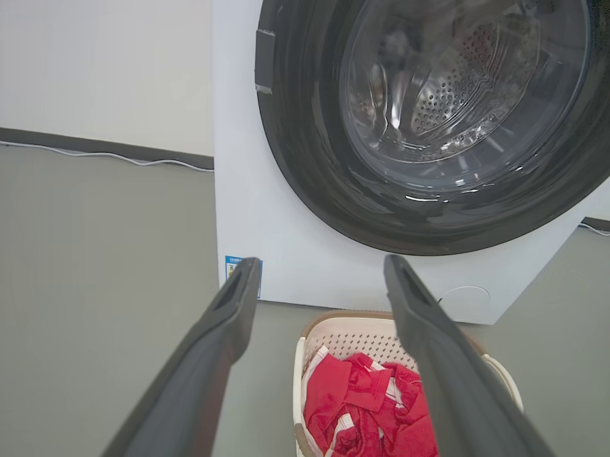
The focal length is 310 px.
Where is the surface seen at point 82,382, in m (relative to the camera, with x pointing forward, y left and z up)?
(0.448, 0.318, -0.220)

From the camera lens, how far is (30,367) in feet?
1.47

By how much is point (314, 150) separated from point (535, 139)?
30.7 centimetres

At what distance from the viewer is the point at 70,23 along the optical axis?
28.93 inches

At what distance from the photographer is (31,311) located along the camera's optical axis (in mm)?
523

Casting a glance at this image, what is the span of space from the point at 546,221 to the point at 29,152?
48.29 inches

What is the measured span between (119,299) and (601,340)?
1060 millimetres

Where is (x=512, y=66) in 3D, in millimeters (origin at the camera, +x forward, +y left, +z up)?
(375, -258, 202)

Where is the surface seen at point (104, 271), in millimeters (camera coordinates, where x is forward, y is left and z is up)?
(623, 386, -85)

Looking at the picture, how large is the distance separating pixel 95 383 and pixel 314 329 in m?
0.32

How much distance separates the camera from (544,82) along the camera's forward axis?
37.5 centimetres

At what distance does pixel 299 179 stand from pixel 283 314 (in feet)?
0.99

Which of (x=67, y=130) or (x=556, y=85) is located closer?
(x=556, y=85)

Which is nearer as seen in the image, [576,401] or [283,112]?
[283,112]

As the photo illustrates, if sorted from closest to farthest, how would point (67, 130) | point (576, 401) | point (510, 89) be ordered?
point (510, 89)
point (576, 401)
point (67, 130)

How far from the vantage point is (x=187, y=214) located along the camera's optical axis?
0.82 metres

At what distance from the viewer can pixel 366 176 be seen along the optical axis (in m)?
0.43

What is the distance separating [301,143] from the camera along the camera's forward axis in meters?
0.40

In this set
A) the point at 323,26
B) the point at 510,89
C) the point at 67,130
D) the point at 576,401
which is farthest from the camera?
the point at 67,130

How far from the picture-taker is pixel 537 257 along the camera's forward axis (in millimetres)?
519

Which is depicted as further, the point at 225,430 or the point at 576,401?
the point at 576,401

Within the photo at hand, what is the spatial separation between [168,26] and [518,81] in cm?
73.1

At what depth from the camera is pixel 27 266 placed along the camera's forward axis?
59.7 centimetres
